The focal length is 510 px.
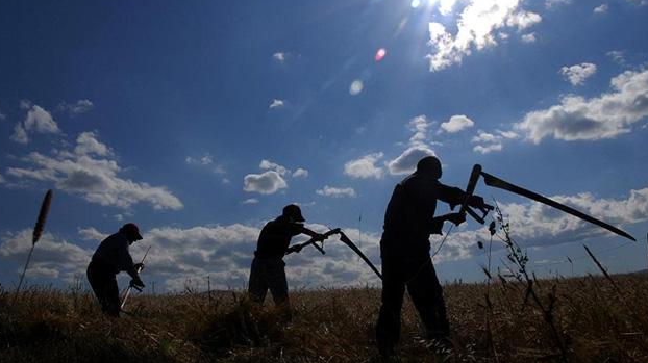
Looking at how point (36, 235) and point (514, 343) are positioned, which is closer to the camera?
point (514, 343)

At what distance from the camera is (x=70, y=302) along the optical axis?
7.75 meters

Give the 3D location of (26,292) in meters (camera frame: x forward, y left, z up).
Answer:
(8.21, 4.75, -1.78)

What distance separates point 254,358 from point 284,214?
4.17m

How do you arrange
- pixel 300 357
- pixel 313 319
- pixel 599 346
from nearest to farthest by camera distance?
pixel 599 346, pixel 300 357, pixel 313 319

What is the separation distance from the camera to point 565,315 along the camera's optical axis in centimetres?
358

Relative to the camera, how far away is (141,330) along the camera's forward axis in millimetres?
5310

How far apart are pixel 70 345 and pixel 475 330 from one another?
3.99 m

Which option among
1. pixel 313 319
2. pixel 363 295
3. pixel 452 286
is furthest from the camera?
pixel 452 286

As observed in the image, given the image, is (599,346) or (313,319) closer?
(599,346)

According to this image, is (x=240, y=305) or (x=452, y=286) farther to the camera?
(x=452, y=286)

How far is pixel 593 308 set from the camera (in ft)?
10.4

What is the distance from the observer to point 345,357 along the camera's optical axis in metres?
4.09

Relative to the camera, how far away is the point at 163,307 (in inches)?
404

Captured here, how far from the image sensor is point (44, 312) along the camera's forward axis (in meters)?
6.33

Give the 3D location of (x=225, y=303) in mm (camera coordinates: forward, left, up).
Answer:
(6254, 1196, -1483)

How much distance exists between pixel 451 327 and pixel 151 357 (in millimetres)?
3278

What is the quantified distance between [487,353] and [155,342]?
3.08 meters

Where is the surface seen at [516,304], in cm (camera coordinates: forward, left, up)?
(388, -145, -93)

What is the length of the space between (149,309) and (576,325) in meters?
8.44

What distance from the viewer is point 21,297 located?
25.3 feet

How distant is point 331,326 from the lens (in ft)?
18.4

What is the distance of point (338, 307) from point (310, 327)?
174 centimetres
